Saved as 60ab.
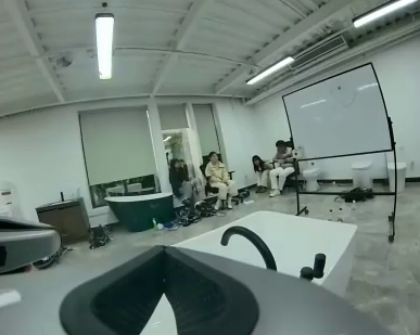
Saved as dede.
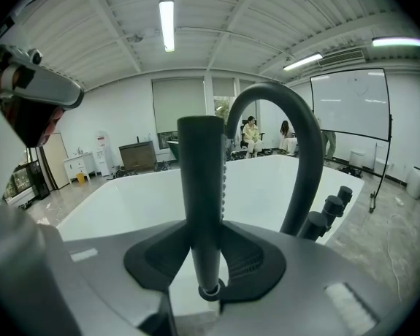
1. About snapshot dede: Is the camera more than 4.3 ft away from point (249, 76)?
Yes.
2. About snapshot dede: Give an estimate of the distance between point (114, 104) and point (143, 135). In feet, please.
It's about 4.2 ft.
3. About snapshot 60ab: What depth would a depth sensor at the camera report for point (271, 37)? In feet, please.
7.7 ft or so.
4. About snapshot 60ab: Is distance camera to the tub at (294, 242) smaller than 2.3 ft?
No.
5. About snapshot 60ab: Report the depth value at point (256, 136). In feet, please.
Around 16.0 ft.
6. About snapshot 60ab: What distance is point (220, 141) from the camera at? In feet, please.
Its depth is about 14.1 ft.
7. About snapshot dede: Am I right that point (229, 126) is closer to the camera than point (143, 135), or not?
Yes.
